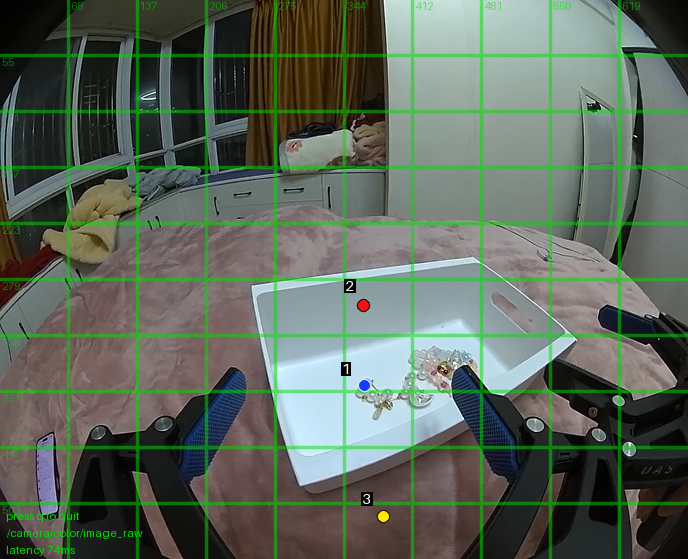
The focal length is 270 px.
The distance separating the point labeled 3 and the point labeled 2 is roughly 21.1 cm.
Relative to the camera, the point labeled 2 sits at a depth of 28.6 cm.
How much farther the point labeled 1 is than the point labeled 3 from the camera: 11.2 cm.
